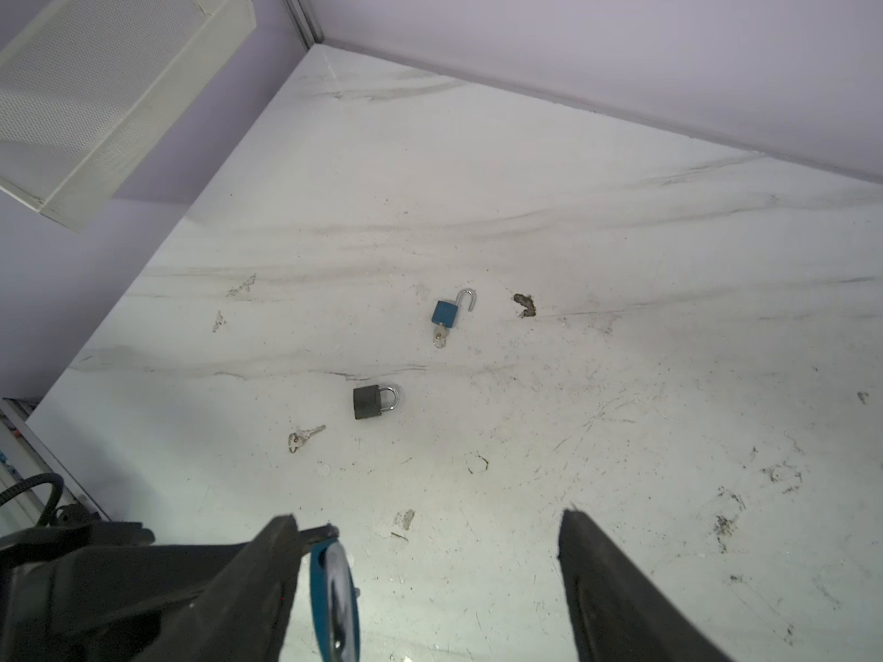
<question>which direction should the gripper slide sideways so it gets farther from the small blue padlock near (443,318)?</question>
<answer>left</answer>
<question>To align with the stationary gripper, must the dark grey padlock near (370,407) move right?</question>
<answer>Yes</answer>
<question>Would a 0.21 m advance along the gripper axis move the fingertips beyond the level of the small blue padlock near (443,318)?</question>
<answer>No</answer>
